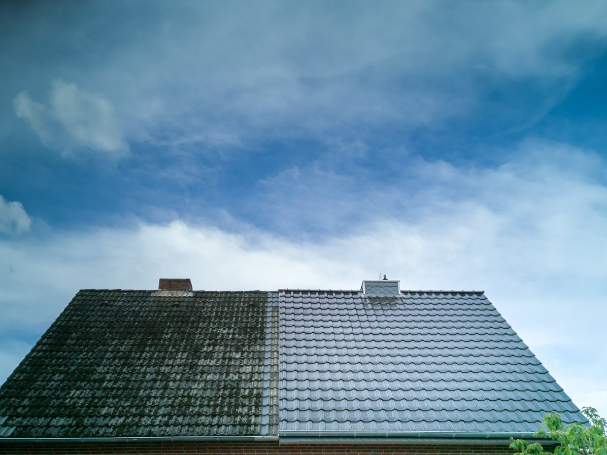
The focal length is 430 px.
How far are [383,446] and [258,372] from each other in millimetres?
3240

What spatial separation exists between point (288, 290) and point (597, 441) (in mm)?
9028

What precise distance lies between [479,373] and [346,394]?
345cm

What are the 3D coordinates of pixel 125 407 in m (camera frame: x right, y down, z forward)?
(-3.86, 3.91, 9.21)

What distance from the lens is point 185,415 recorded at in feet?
29.7

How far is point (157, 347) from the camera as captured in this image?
11.0 meters

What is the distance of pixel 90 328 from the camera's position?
11724mm

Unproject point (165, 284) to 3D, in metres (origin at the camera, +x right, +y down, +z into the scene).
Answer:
(-4.52, 1.88, 13.91)

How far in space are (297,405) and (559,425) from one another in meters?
4.84

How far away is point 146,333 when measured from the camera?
457 inches

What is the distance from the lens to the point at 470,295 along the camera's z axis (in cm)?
1393

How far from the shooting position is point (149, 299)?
1330 cm

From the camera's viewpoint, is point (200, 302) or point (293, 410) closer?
point (293, 410)

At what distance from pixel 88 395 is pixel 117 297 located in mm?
4261

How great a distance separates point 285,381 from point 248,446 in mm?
1637

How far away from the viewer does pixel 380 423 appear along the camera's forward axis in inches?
350

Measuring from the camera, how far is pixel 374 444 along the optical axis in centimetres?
877

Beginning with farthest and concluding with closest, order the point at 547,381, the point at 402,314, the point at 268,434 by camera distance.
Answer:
the point at 402,314 > the point at 547,381 > the point at 268,434

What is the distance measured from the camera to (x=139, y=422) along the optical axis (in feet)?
29.1

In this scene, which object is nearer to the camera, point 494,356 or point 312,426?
point 312,426

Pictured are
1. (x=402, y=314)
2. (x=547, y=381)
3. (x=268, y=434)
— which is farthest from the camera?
(x=402, y=314)

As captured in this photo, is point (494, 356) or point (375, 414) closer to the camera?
point (375, 414)

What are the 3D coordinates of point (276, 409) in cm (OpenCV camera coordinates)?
(-59, 395, 927)
